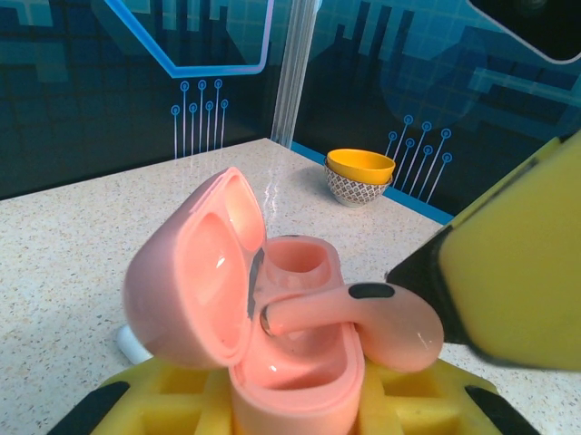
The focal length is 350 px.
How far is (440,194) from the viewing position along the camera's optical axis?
2.172ft

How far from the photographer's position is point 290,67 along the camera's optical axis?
74.7 cm

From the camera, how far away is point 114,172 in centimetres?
56.6

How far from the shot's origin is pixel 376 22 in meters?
0.635

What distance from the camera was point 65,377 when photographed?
0.919 ft

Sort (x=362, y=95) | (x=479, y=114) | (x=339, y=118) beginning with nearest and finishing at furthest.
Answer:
(x=479, y=114) < (x=362, y=95) < (x=339, y=118)

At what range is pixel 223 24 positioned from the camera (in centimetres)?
59.8

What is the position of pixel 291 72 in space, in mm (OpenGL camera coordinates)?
(3, 308, -752)

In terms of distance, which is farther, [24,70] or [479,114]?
[479,114]

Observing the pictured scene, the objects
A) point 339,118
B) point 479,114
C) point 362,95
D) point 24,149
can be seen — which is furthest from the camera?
point 339,118

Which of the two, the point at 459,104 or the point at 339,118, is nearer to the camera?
the point at 459,104

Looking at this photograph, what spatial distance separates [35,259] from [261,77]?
20.72 inches

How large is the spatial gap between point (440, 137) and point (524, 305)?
0.656 meters

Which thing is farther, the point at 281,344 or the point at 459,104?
the point at 459,104

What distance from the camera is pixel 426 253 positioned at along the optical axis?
3.18 inches

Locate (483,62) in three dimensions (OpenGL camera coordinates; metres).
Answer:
(0.305, 0.244, -0.553)

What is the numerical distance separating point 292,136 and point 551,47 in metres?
0.741

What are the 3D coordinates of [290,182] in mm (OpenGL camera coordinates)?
(-1, 62, -637)

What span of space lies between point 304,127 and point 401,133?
23.2cm

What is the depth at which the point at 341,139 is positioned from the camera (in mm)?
760

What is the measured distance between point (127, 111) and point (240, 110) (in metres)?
0.239

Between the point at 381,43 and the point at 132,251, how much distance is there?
1.810 feet

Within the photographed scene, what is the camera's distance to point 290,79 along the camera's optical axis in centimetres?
75.9
